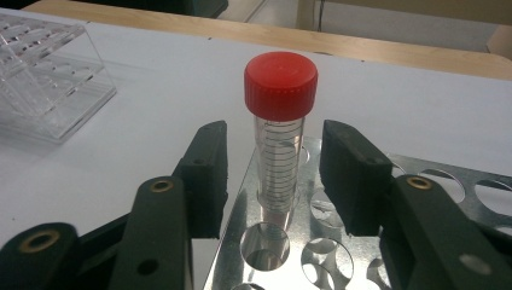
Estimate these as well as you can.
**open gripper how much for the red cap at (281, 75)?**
1.9 centimetres.

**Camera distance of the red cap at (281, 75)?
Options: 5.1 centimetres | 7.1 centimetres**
7.1 centimetres

